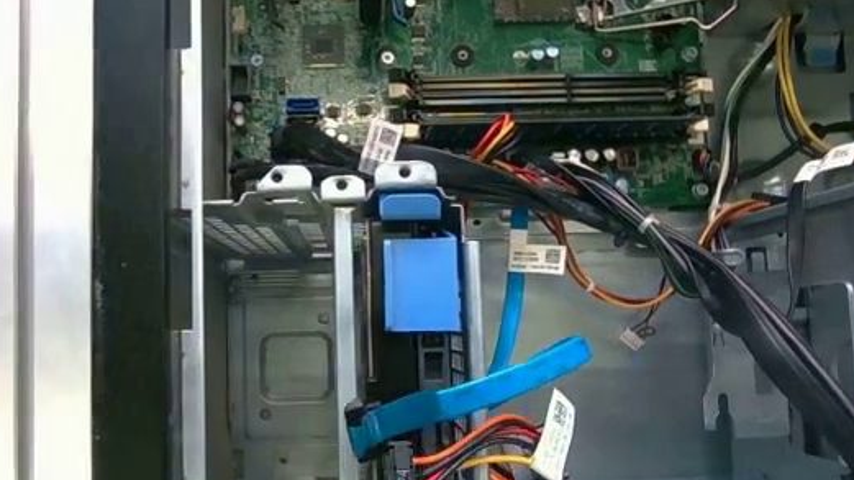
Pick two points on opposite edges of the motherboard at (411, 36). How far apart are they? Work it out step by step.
Actual size ≈ 24.2 cm
Edge pixels: (230, 36), (699, 36)
Size in pixels = 699 − 230 = 469 px
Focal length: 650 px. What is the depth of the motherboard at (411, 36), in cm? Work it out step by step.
Depth = focal length × actual size / size in pixels = 650 × 24.2 / 469 = 33.5 cm
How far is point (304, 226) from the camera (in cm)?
23.6
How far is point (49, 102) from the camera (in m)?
0.349
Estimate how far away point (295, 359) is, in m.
0.333
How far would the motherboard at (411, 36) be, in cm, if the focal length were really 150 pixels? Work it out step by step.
Depth = focal length × actual size / size in pixels = 150 × 24.2 / 469 = 7.7 cm
